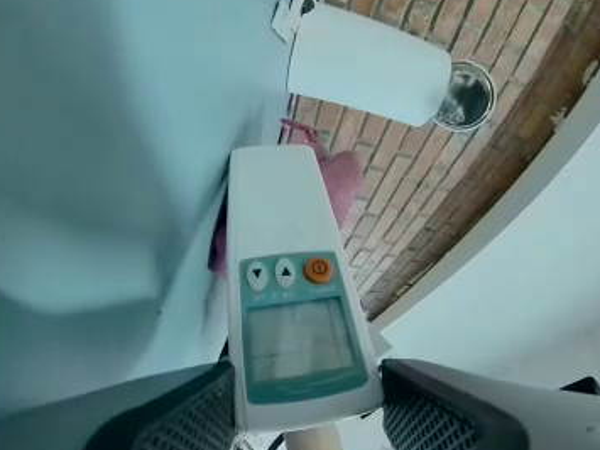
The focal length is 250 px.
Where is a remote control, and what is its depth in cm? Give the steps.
Position in the image: (293, 305)
Endpoints: (228, 292), (351, 282)
Size in pixels = √((351 - 228)² + (292 - 282)²) = 123 px
Physical size ≈ 5.1 cm
Distance from the camera = focal length · physical size / size in pixels = 250 · 5.1 / 123 = 10.4 cm
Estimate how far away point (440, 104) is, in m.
0.310
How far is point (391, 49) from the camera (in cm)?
28.3
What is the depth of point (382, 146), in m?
0.647
